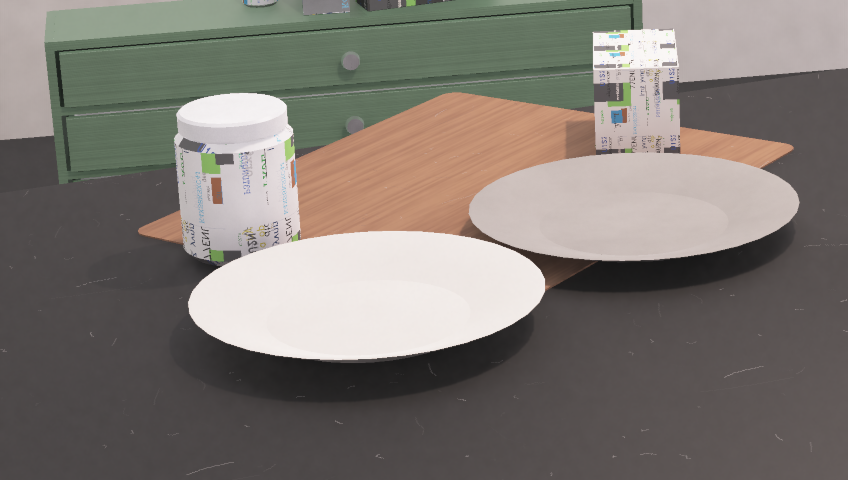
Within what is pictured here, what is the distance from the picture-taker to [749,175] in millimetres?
1891

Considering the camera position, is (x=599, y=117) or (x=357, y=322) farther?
(x=599, y=117)

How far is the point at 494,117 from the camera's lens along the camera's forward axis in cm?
211.7

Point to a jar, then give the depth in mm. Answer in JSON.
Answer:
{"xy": [236, 176], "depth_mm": 1784}

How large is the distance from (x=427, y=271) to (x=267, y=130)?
150mm

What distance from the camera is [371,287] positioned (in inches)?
68.84

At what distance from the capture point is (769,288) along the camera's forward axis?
172.2 centimetres

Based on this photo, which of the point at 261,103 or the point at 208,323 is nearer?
the point at 208,323

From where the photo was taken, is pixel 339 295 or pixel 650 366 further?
pixel 339 295

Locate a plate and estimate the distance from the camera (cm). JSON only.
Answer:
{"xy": [366, 295], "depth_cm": 173.5}

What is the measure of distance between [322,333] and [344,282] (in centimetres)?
9.3

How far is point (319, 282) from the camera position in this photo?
5.767 ft

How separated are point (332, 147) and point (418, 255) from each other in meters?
0.307

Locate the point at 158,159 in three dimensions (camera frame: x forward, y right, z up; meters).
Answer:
(3.764, -0.388, 0.118)

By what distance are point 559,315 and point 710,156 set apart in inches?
13.47

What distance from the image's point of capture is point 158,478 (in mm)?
1488

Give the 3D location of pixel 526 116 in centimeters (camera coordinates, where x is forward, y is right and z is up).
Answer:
(211.5, 8.4, 10.1)

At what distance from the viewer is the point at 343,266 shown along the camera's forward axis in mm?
1774

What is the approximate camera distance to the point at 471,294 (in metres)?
1.720
